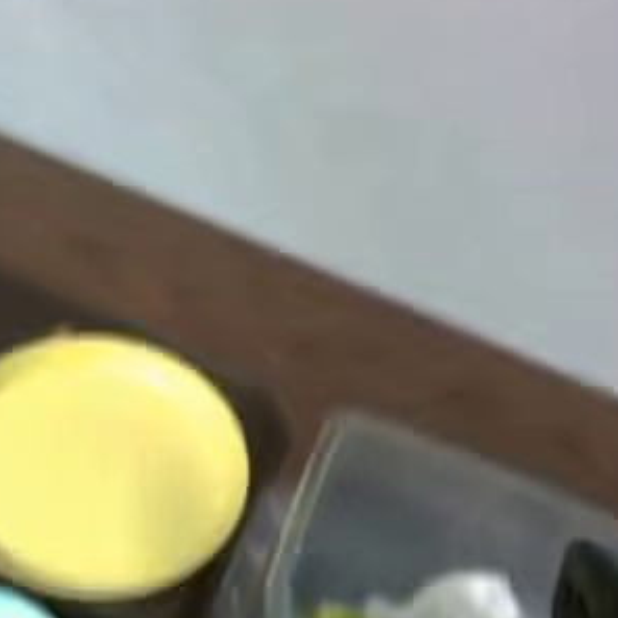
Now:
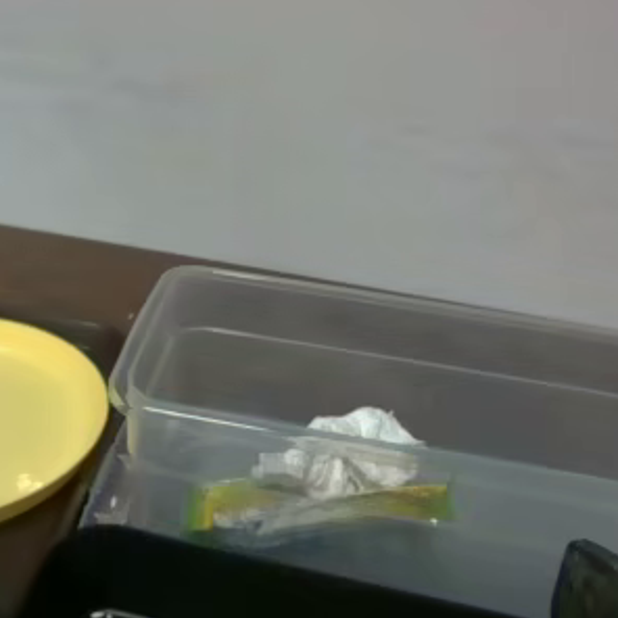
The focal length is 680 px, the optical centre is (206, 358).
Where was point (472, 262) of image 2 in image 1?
out of view
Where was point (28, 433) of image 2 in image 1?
[170, 502]
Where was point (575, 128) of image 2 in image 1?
out of view
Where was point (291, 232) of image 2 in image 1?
[450, 282]
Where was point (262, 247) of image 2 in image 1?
[416, 287]
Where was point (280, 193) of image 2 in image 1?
[451, 244]
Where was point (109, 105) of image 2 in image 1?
[297, 118]
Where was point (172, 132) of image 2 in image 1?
[355, 160]
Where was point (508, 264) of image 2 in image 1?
out of view
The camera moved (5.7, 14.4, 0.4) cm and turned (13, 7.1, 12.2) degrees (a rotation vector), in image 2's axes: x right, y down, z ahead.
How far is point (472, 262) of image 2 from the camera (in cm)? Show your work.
In image 1: out of view, so can't triangulate
Depth ~ 58.2 cm
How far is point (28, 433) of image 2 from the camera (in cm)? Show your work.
In image 1: (170, 502)
Lens distortion: small
Without the rotation = (170, 502) rotated by (-13, -7.1, -12.2) degrees = (130, 691)
Parallax in y = 691 - 433 = 258 px
Pixels from centre = 691 - 358 = 333 px
Depth = (focal length * move down - pixels from centre * move ahead) / parallax = (680 * 14.4 - 333 * 0.4) / 258 = (9792 - 133.2) / 258 = 9658.8 / 258 = 37.4 cm
